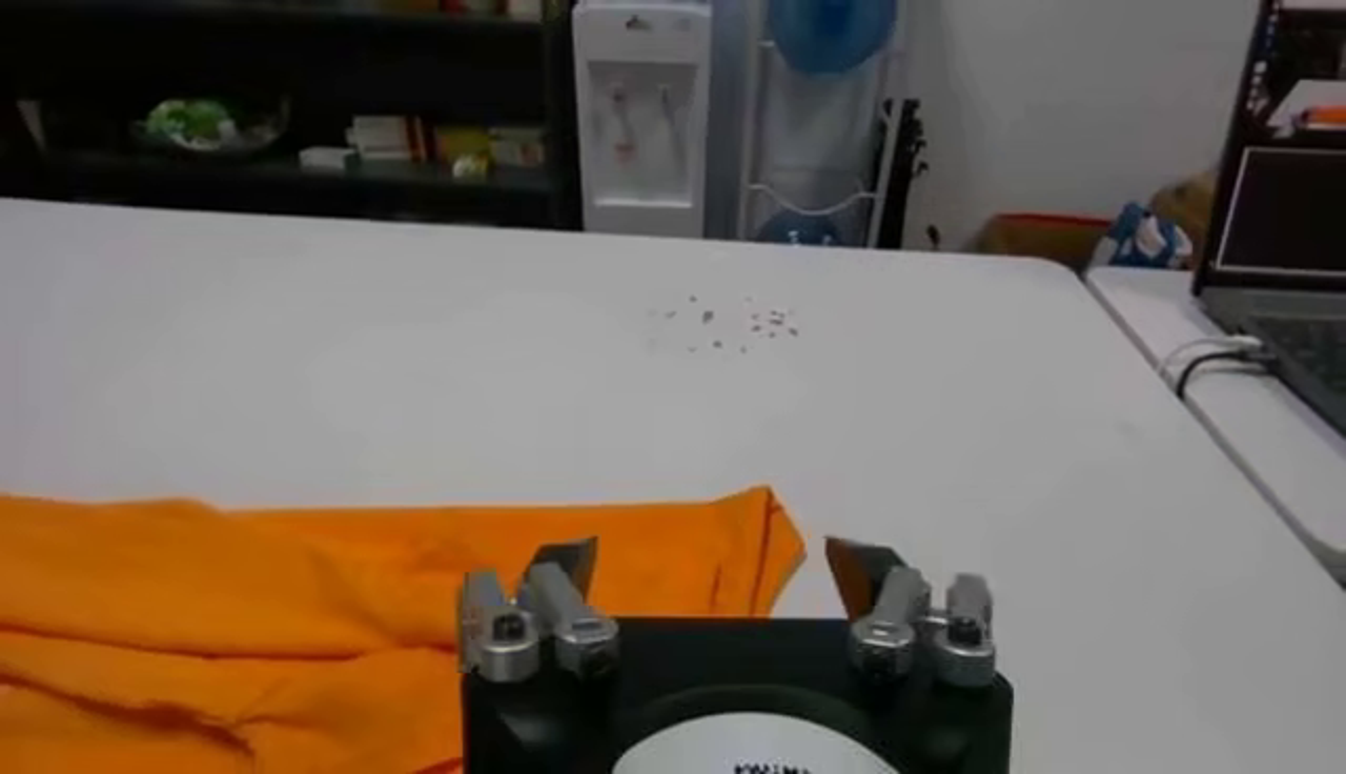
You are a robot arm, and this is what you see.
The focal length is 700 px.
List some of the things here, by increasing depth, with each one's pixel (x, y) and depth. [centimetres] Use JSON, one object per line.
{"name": "orange cloth", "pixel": [165, 636], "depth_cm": 30.7}
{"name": "black laptop", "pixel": [1273, 266], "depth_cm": 57.5}
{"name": "blue plastic bag", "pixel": [1136, 238], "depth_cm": 163.6}
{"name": "cardboard box", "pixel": [1071, 242], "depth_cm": 190.2}
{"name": "white metal rack", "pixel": [844, 177], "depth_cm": 192.0}
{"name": "black shelf", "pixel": [278, 186], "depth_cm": 195.5}

